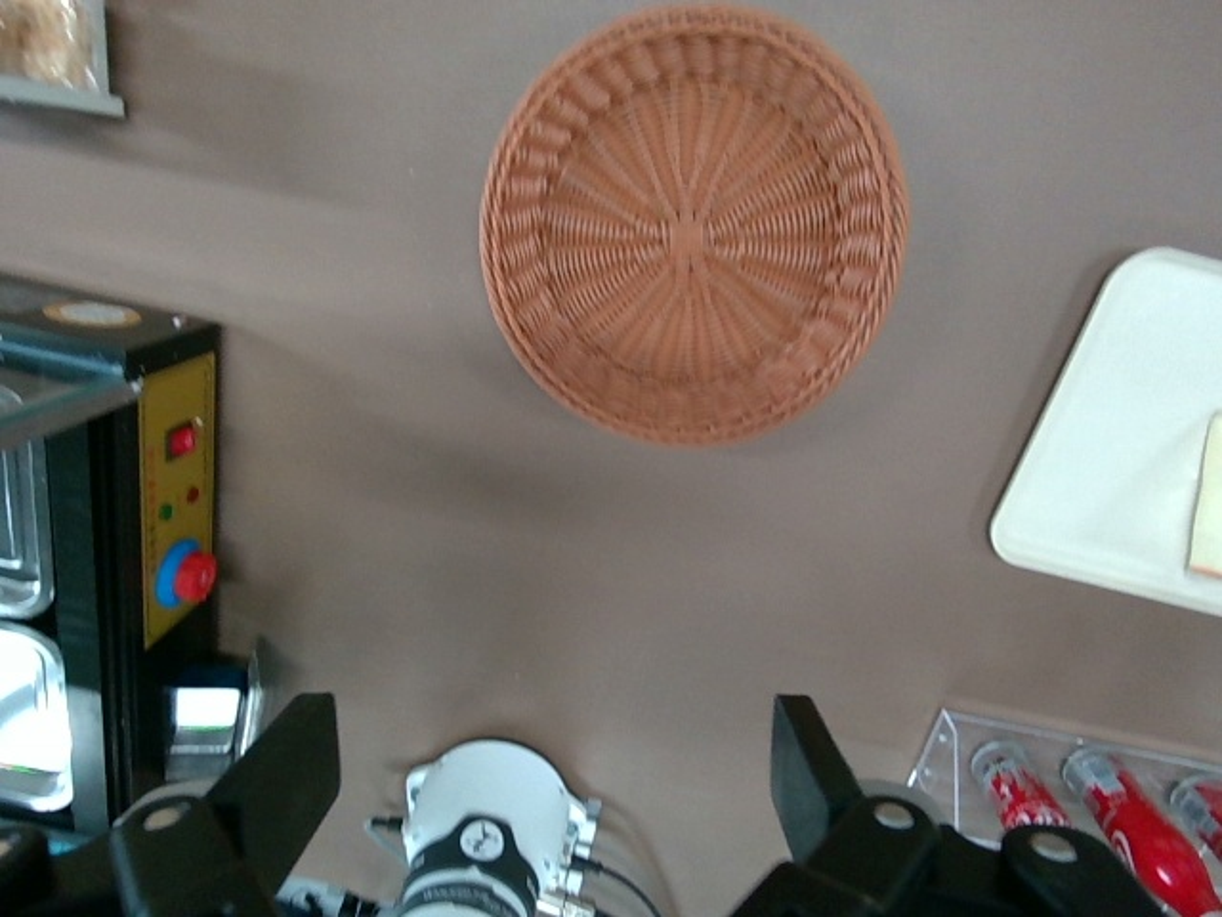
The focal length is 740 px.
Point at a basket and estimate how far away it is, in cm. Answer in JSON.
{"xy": [692, 226], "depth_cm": 54.6}
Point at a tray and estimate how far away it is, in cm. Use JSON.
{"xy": [1127, 459], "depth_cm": 59.6}
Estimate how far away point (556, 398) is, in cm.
55.7
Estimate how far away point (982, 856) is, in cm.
10.3
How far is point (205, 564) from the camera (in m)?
0.626
